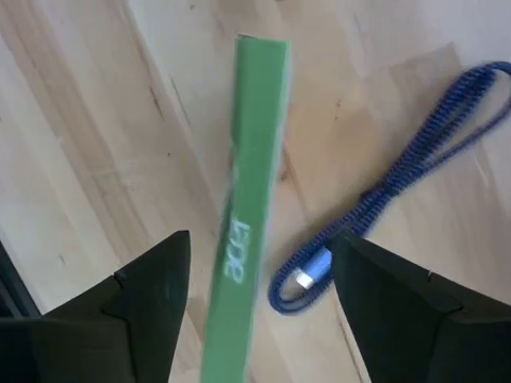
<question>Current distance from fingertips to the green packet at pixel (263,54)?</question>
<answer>about 5.7 centimeters</answer>
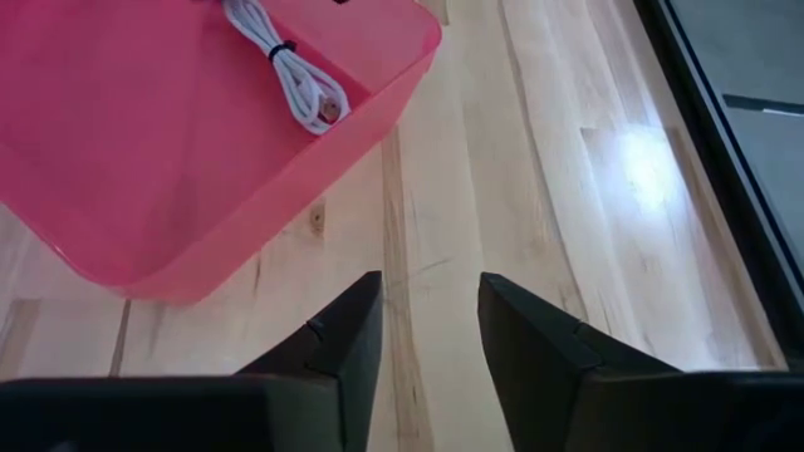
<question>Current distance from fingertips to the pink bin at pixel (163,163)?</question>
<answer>about 17.6 centimeters</answer>
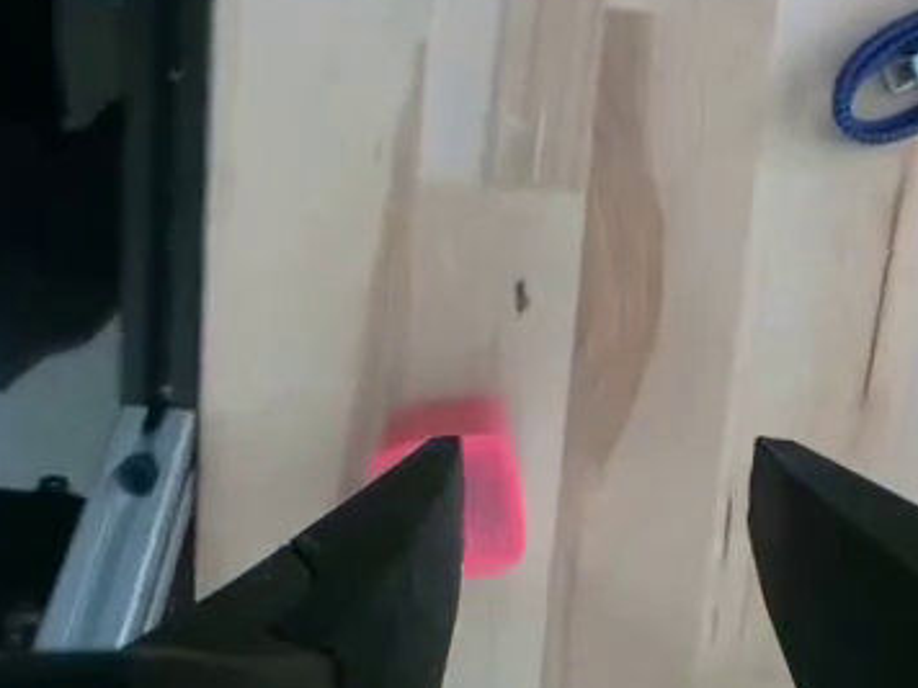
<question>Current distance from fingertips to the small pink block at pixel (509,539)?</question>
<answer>about 11.1 centimeters</answer>
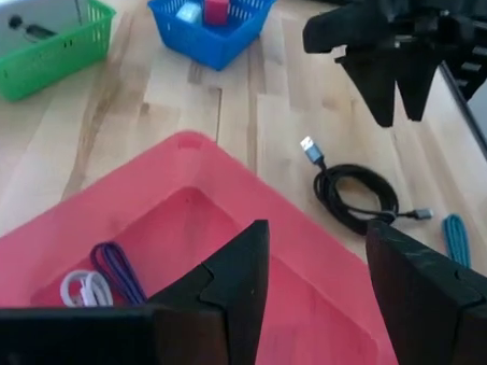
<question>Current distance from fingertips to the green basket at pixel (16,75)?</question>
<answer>about 36.9 centimeters</answer>
